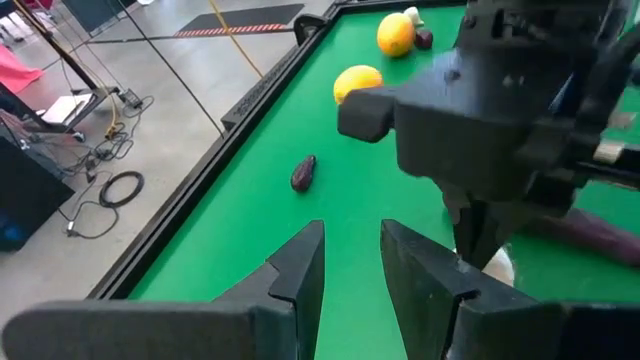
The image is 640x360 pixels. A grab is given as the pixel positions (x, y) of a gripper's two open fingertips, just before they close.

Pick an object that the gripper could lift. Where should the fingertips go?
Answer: [[290, 176], [321, 175]]

